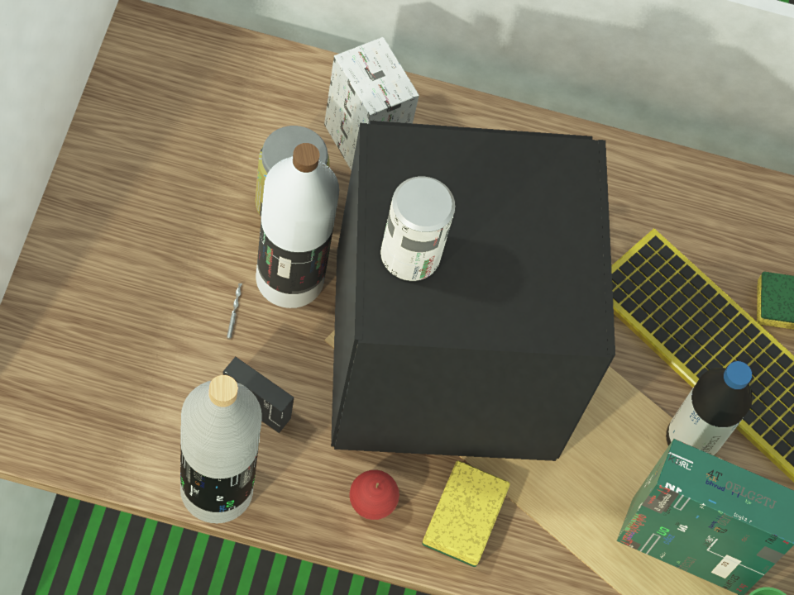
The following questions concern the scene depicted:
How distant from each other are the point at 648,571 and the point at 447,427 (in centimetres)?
30.8

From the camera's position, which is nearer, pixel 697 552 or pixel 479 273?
pixel 479 273

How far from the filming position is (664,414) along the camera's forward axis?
225.6cm

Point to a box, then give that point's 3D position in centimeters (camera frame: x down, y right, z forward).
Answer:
[366, 93], at (-25.5, -3.8, 222.2)

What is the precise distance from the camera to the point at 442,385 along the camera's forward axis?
2.003 m

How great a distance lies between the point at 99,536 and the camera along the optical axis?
118.03 inches

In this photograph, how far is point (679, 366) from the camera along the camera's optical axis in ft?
7.467

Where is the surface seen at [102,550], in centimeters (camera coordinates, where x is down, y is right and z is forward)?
(42.6, -49.5, 298.8)

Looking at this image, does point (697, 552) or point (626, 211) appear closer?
point (697, 552)

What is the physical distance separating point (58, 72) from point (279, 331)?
0.423 m

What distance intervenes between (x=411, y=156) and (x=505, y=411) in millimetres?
319

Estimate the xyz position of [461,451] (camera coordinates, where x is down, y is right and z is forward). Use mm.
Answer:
(190, 80, 2186)

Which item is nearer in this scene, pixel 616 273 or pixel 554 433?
pixel 554 433

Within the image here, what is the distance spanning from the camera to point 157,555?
2.995 m

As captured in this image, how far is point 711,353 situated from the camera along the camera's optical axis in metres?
2.286

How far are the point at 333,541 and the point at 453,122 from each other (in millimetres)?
620

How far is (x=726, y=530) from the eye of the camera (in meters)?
2.019

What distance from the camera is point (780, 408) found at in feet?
7.423
